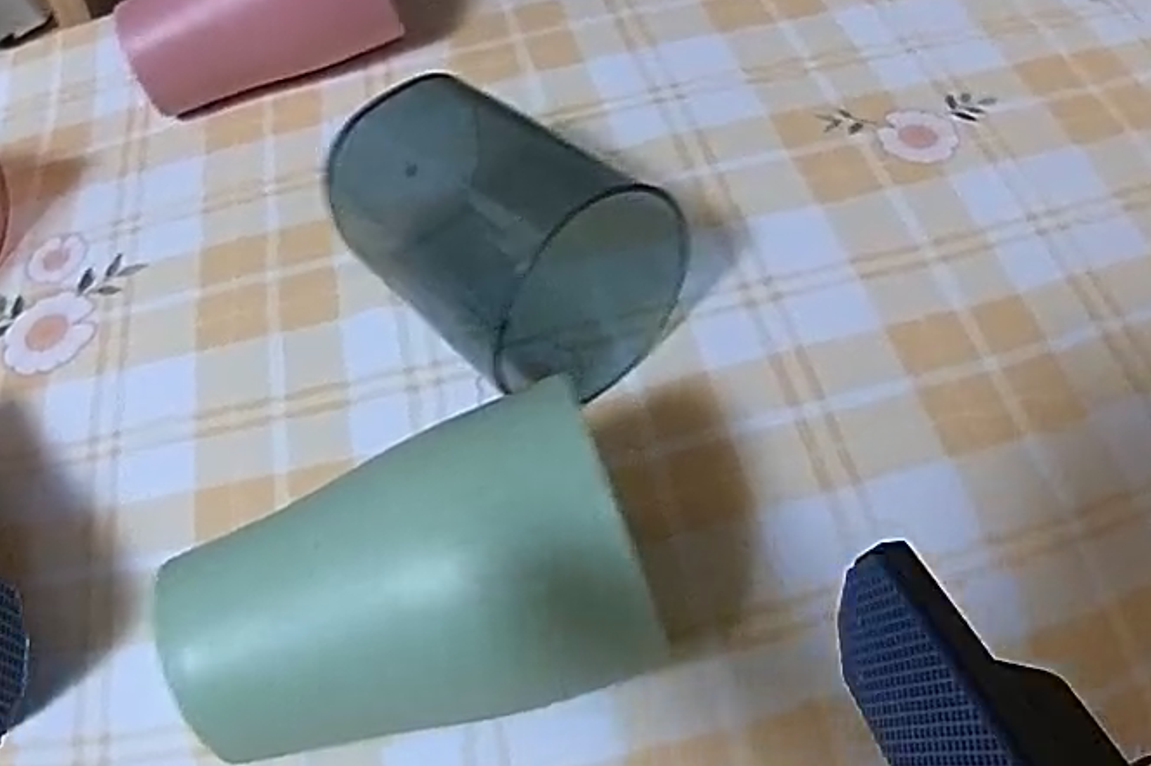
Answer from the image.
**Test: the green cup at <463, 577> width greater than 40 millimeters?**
Yes

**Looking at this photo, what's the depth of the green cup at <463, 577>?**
Approximately 208 millimeters

